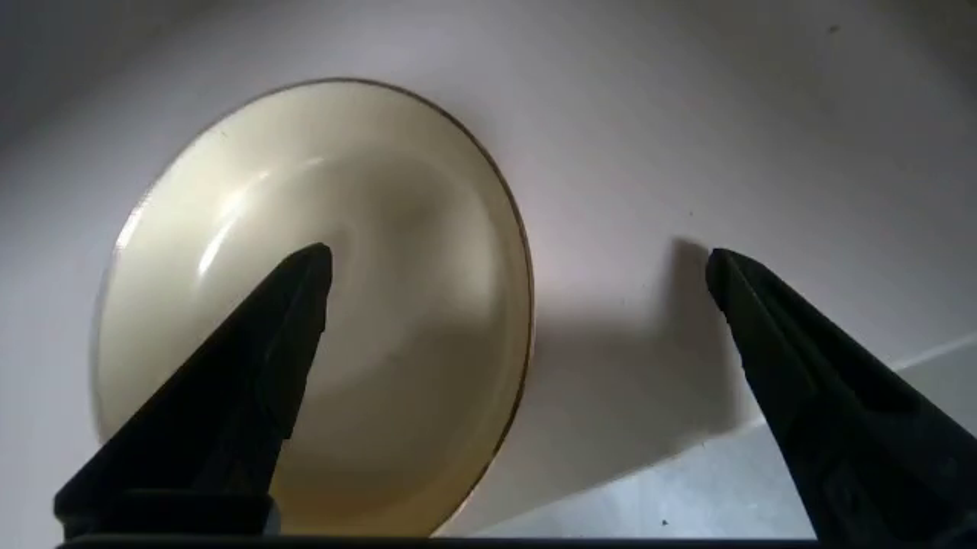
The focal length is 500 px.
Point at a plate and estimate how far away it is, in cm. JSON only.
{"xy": [338, 165], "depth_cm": 17.4}
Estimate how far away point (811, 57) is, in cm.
14.6
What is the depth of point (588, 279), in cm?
15.6
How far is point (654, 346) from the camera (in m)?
0.147
